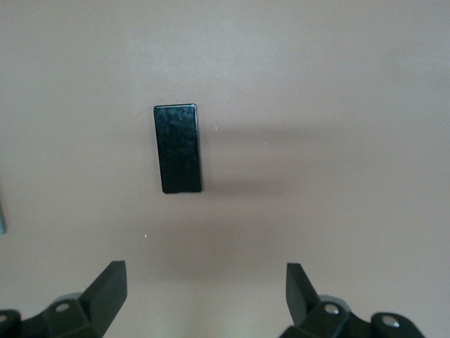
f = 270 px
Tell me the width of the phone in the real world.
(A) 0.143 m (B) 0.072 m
B
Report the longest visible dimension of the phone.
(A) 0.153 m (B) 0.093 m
A
